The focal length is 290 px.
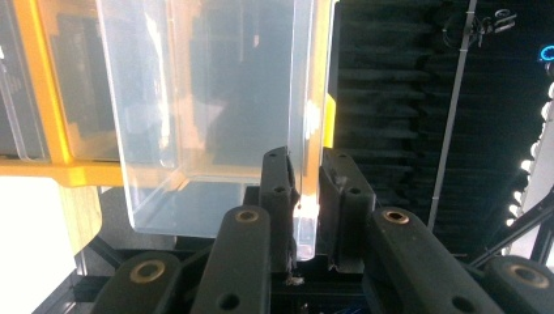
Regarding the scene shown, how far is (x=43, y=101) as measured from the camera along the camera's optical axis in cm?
19.8

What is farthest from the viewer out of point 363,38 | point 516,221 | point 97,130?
point 363,38

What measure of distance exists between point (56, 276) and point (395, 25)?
205.5cm

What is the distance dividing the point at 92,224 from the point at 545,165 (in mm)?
2851

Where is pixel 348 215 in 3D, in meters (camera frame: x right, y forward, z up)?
(0.020, 0.080, -0.016)

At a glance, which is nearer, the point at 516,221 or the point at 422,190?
the point at 516,221

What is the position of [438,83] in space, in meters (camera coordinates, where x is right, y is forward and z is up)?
(1.105, 1.928, 0.501)

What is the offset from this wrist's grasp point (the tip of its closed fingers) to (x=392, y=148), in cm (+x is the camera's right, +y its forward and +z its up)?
(82.8, 193.2, 6.4)

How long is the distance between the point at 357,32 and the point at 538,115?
1.470 m

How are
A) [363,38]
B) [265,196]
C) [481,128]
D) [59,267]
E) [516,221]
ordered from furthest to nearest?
[481,128] → [363,38] → [516,221] → [59,267] → [265,196]

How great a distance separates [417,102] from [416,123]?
0.147 metres

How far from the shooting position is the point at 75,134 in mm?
210

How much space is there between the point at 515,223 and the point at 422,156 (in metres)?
0.880

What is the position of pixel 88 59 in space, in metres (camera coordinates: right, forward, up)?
(-0.130, 0.194, 0.067)

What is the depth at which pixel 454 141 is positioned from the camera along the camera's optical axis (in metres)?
2.053

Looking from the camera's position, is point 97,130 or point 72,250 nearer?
point 97,130

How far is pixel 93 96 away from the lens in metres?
0.202

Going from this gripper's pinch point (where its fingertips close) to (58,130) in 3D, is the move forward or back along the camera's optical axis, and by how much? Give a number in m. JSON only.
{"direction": "forward", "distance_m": 0.092}

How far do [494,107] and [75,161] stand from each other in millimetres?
2475

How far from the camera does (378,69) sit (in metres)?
1.890

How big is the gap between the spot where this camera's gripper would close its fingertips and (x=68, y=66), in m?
0.187

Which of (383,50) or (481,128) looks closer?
(383,50)

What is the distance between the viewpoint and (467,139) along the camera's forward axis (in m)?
2.050

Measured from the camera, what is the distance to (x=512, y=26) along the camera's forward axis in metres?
1.800

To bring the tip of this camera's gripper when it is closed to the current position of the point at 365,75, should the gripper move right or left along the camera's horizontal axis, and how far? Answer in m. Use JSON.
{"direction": "right", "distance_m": 0.583}

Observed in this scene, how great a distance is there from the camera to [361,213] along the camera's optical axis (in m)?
0.079

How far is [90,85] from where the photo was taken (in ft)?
0.655
